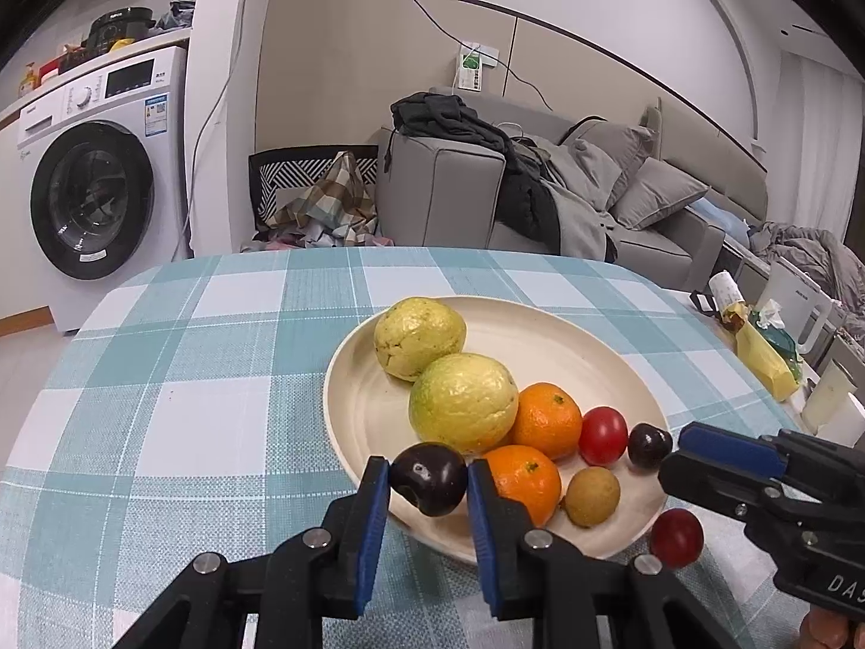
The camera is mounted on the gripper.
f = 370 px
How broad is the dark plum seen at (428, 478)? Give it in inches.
Maybe 1.0in.
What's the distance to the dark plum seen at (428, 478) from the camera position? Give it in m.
Roughly 0.111m.
